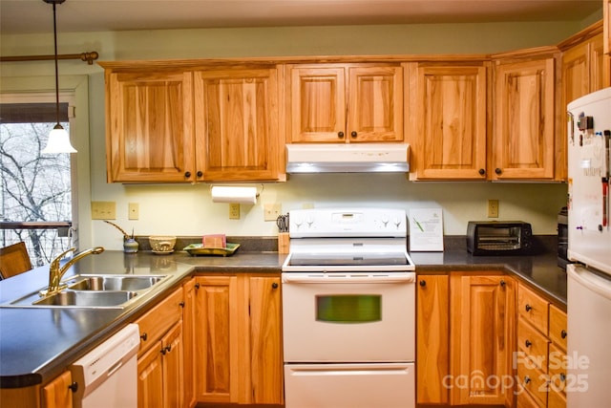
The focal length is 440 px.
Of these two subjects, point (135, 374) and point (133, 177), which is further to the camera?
point (133, 177)

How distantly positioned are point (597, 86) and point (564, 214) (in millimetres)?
653

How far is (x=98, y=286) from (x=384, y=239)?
1.66 metres

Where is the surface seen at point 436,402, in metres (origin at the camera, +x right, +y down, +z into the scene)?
(0.72, 1.09, 2.44)

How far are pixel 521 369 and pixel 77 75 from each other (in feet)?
10.6

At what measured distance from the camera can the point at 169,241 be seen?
2883 mm

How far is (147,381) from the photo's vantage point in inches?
70.5

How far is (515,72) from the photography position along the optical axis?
99.1 inches

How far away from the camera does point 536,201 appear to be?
2902 millimetres

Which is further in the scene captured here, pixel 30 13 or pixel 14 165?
pixel 14 165

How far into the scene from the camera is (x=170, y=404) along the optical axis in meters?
2.06

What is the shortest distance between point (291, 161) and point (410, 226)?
3.01ft

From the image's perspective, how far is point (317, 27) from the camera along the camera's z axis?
292cm

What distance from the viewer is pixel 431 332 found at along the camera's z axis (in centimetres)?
242

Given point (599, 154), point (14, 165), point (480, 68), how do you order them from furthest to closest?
point (14, 165), point (480, 68), point (599, 154)

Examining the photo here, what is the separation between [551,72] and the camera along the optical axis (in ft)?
8.00

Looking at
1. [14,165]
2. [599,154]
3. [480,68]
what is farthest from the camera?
[14,165]

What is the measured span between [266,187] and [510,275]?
1.55 metres

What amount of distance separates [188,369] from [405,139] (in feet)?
5.82

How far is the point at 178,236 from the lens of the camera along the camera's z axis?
9.85ft

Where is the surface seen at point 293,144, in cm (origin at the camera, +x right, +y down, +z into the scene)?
(-7, -35, 262)

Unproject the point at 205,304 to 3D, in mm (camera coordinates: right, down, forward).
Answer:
(-557, 560, 2471)

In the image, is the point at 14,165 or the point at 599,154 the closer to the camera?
the point at 599,154
